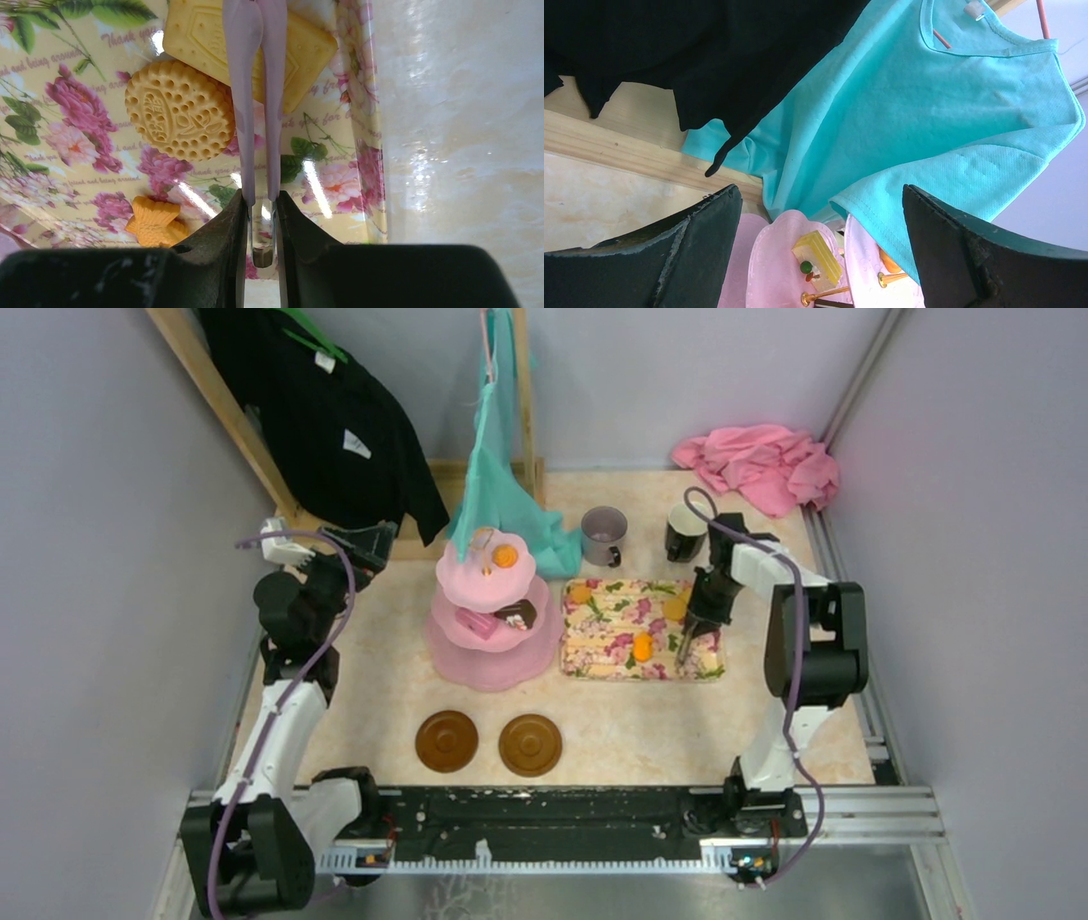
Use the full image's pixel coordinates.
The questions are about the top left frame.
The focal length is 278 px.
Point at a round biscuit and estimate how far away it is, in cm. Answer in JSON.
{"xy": [175, 108], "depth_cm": 11.9}
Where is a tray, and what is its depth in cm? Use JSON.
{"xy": [363, 160], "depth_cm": 13.4}
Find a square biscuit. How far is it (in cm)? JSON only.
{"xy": [307, 46], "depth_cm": 9.3}
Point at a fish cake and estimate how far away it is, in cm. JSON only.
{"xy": [154, 222], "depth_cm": 18.4}
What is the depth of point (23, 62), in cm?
12.7
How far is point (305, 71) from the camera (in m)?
0.099
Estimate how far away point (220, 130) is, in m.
0.122
